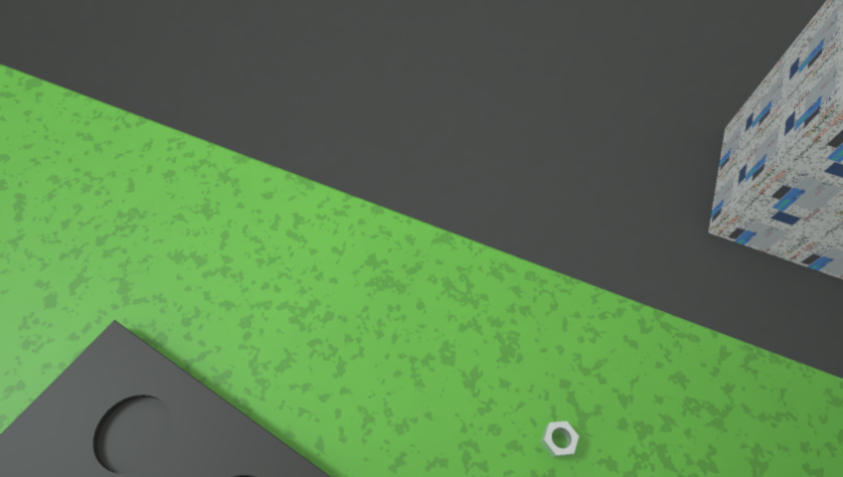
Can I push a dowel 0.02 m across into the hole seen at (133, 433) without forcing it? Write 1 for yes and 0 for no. 1
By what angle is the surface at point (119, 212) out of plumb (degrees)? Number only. 90
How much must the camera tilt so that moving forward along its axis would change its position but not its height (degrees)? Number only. 60
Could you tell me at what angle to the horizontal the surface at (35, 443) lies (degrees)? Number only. 0
